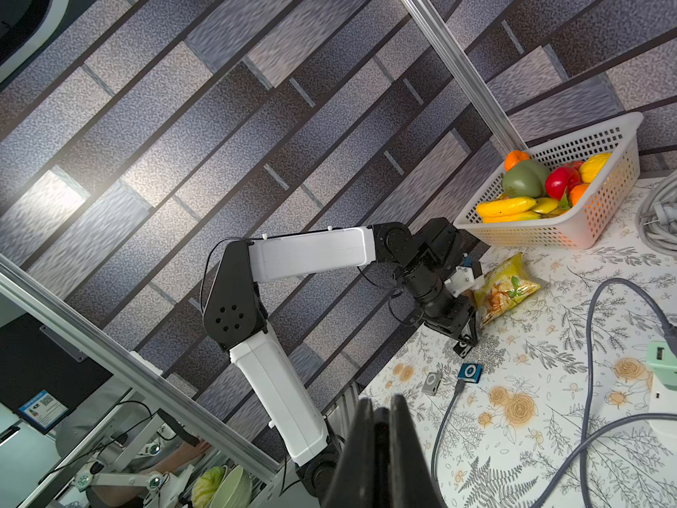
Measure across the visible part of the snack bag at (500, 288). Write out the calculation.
Real size ~ 7.7 cm
Edges: (490, 272), (512, 307)
Size in the image = sqrt((512 - 490)**2 + (307 - 272)**2) = 41 px
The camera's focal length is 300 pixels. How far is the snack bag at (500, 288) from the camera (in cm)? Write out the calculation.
Depth = focal length * real size / size in the image = 300 * 7.7 / 41 = 56.3 cm
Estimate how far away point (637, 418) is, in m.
0.296
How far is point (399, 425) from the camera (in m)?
0.080
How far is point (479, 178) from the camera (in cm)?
82.3
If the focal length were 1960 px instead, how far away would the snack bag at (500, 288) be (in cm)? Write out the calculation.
Depth = focal length * real size / size in the image = 1960 * 7.7 / 41 = 368.1 cm
